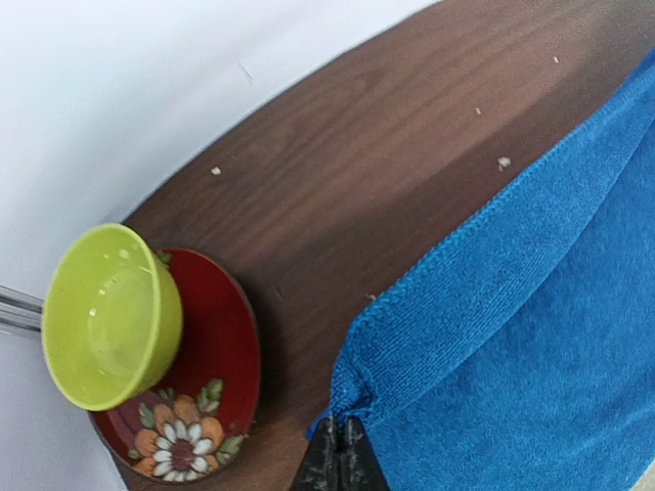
Between the spot at column 223, row 353 and the spot at column 150, row 224, how far is it (centimetres)?
=> ~13.4 cm
Measure how much further back the spot at column 150, row 224 is relative to the spot at column 272, row 397. Measure in centimetres.
=> About 6.5 cm further away.
Of the two, the spot at column 103, row 70 and the spot at column 530, row 454, which one is farther back?
=> I think the spot at column 103, row 70.
How distant is the spot at column 103, row 70 from the spot at column 272, row 397 (centimetres)?
=> They're about 24.0 cm apart.
distance the spot at column 530, row 454 and the spot at column 271, row 383
Measure in centimetres.
=> Best guess: 15.5 cm.
Say whether the spot at column 271, row 383 is located less than 30 cm from the camera that shot this. (Y/N)
=> Y.
Distance of the spot at column 126, row 309 from the lens (centimetres)?
=> Around 20.9 cm.
